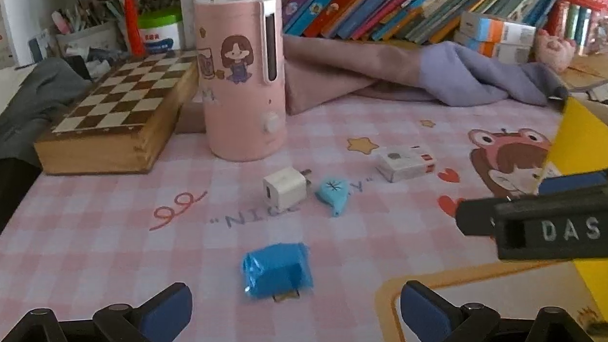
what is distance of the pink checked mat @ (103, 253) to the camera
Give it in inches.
About 10.8 inches from the camera.
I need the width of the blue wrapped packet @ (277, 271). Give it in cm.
That'd be about 4.7 centimetres.
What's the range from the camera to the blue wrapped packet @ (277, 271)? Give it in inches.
Approximately 9.5 inches.
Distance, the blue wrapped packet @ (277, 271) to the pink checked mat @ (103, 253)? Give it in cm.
I get 15.6 centimetres.
